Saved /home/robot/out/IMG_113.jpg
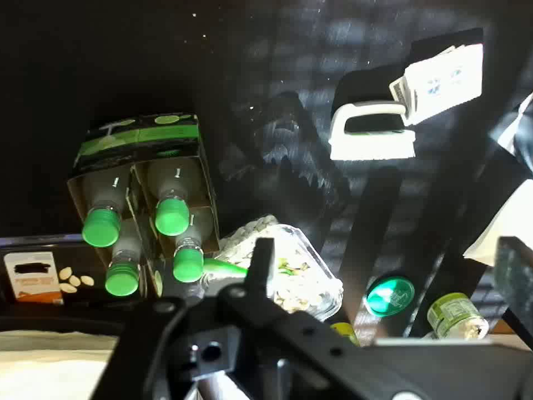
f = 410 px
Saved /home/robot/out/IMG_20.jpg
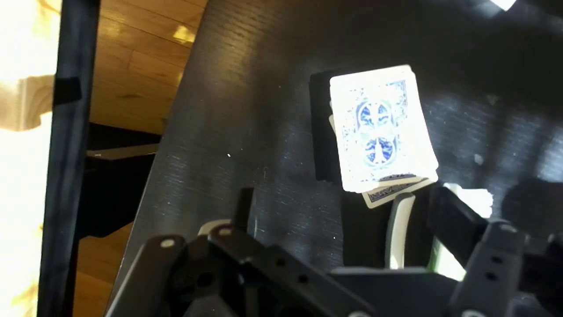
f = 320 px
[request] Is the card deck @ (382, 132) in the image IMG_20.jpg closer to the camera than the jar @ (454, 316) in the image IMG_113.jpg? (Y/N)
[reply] Y
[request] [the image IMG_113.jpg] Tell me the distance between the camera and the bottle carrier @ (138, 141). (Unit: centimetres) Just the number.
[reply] 40.1
